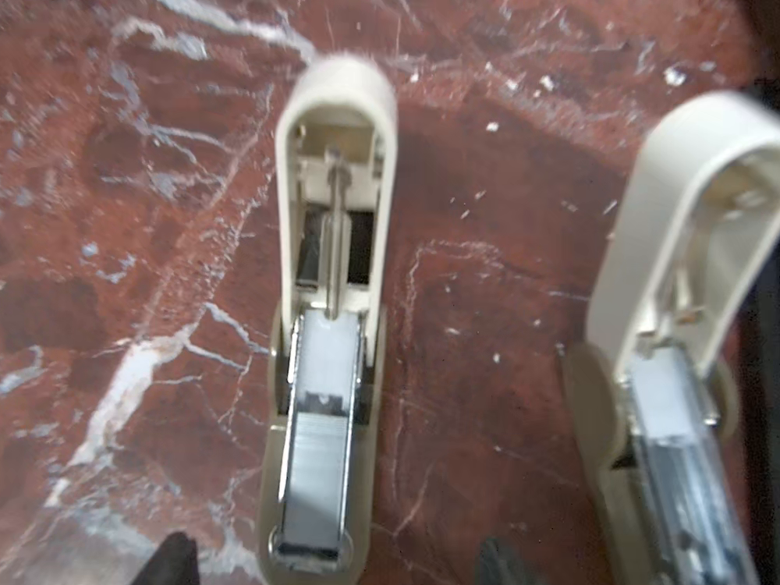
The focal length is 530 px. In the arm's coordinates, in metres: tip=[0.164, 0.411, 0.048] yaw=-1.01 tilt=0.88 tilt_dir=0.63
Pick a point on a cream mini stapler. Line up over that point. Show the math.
Cream mini stapler: at (326, 239)
Where the gripper would land: (332, 548)
Gap right in the picture: about 0.001 m
Gap up in the picture: about 0.058 m
Picture right, in the arm's axes = (cos(yaw), sin(yaw)) = (cos(-1.01), sin(-1.01)) = (0.532, -0.847)
Picture up, in the arm's axes = (-sin(yaw), cos(yaw)) = (0.847, 0.532)
Move = gap right * picture right + gap up * picture up = 0.001 * (0.532, -0.847) + 0.058 * (0.847, 0.532) = (0.050, 0.030) m
Goal = tip + move = (0.164, 0.411) + (0.050, 0.030) = (0.214, 0.441) m
Length of the move = sqrt(0.050^2 + 0.030^2) = 0.058 m
Lined up to begin with (within 0.02 m)? 0.058 >= 0.02, so no
